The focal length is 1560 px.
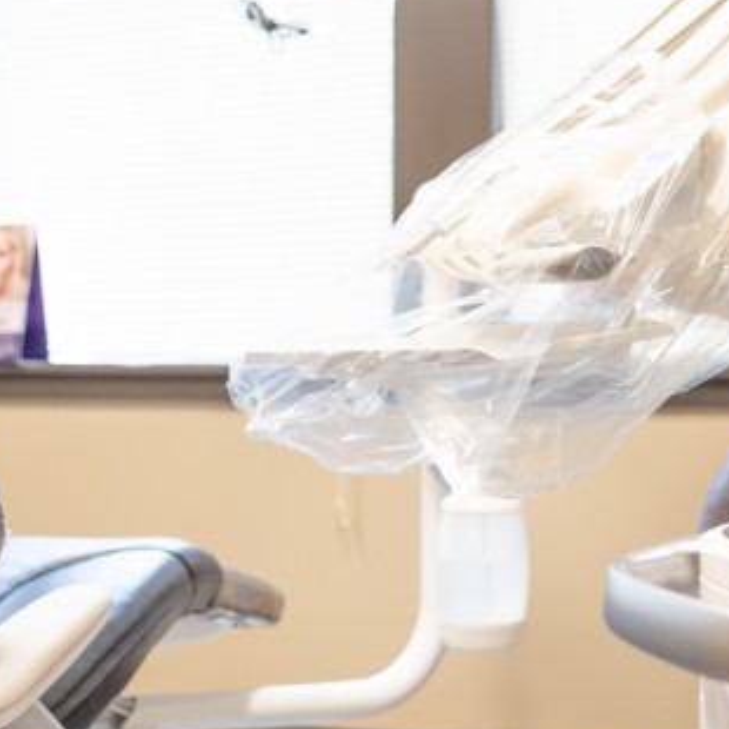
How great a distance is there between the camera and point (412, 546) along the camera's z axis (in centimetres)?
291

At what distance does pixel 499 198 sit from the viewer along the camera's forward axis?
117cm

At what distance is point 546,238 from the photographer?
3.75 feet

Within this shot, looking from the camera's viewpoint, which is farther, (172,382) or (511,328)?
(172,382)

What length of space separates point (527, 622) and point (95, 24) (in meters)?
1.48

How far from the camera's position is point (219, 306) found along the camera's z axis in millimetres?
3114

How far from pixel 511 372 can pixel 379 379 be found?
5.0 inches

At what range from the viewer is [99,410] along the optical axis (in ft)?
10.3

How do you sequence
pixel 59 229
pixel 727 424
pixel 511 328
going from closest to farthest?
pixel 511 328 < pixel 727 424 < pixel 59 229

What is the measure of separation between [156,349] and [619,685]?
1.11m

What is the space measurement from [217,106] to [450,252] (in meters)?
2.01

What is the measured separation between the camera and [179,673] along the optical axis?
10.3 ft

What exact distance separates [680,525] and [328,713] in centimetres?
94

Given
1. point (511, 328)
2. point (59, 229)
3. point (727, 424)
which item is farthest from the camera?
point (59, 229)

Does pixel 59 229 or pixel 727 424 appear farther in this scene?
pixel 59 229

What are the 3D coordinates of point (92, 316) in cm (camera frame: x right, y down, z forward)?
(-56, -10, 321)

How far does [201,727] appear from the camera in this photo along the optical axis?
2020mm

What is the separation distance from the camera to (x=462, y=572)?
6.77 ft

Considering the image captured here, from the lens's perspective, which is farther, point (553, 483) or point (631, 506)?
point (631, 506)

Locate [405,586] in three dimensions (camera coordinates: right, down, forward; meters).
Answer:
(0.08, 0.41, 2.92)

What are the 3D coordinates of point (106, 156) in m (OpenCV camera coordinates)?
(-0.53, -0.43, 3.19)

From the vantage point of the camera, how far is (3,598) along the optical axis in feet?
4.90

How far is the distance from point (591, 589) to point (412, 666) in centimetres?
78
